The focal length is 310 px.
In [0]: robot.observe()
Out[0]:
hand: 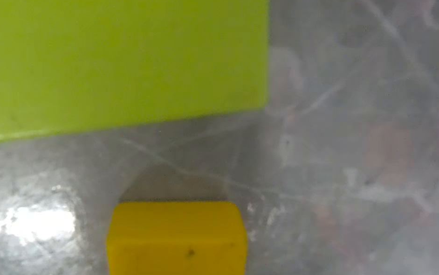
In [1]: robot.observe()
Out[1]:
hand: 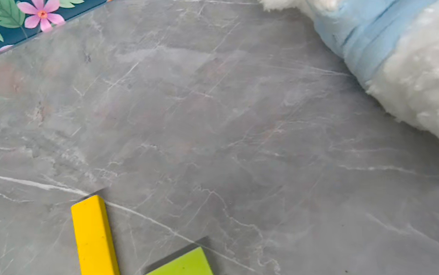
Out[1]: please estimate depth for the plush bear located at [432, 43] 9.0 inches
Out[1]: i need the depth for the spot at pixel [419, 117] 9.7 inches
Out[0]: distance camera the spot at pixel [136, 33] 2.0 inches
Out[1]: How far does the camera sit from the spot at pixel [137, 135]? 13.0 inches
